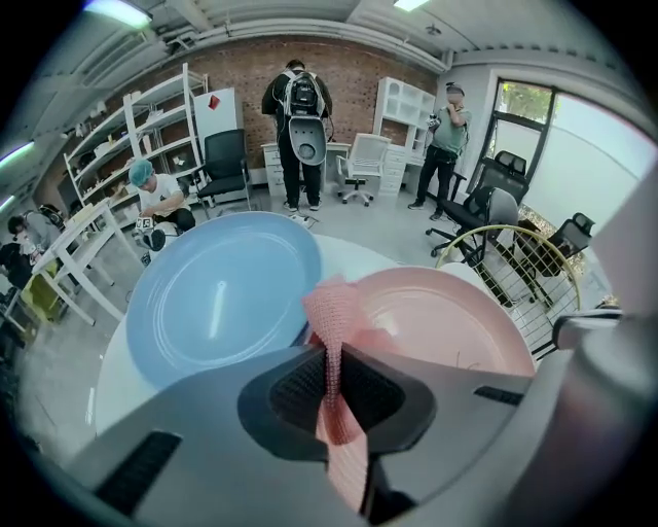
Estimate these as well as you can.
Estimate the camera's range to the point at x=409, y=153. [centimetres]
191.6 cm

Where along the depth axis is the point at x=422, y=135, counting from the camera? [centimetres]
203.8 cm

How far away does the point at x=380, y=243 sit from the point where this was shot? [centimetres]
141.7 cm

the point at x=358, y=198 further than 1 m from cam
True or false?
true

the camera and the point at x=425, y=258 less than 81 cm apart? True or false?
false

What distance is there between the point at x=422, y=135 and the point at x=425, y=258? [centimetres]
249.4 cm

